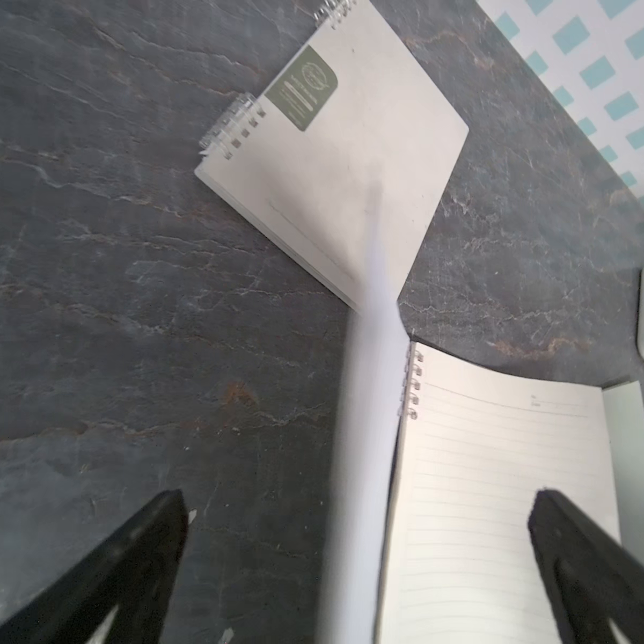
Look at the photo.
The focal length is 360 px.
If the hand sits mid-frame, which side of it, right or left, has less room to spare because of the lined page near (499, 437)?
right
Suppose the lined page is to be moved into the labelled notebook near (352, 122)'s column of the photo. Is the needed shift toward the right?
no
